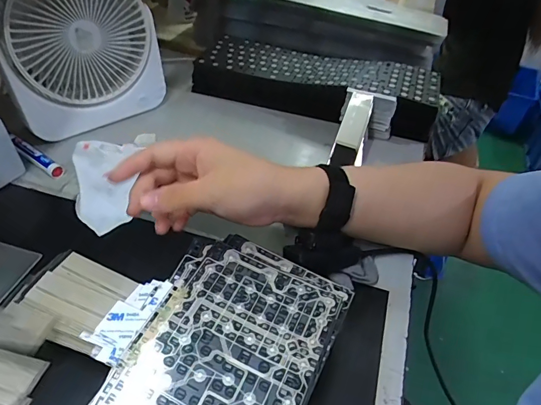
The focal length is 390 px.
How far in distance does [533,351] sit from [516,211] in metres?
0.27

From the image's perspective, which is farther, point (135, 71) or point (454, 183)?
point (135, 71)

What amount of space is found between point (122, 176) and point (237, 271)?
0.13 m

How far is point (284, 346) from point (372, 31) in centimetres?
59.6

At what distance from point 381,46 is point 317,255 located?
0.49m

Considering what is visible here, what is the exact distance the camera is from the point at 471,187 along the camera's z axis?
0.40m

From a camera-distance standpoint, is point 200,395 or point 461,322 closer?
point 200,395

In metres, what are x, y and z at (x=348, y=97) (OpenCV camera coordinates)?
(0.111, -0.148, 0.559)

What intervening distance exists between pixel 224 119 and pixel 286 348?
39.5 centimetres

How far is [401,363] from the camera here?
1.110 feet

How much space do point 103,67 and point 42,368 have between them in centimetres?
36.5

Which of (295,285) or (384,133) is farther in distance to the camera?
(384,133)

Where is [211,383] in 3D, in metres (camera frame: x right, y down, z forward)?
(-0.042, 0.127, 0.275)

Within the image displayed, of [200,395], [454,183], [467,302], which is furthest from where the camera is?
[467,302]

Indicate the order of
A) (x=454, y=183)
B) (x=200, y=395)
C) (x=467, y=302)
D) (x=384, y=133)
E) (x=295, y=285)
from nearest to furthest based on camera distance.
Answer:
(x=200, y=395) < (x=295, y=285) < (x=454, y=183) < (x=467, y=302) < (x=384, y=133)

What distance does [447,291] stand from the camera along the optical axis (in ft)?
1.65

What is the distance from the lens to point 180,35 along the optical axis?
78.9 centimetres

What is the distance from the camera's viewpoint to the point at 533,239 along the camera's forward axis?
320 millimetres

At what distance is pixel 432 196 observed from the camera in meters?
0.39

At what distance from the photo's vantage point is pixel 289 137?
1.902 ft

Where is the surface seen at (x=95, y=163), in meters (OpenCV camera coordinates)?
(-0.203, -0.046, 0.457)

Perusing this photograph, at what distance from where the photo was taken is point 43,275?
334 mm

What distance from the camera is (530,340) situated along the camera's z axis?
19.70 inches
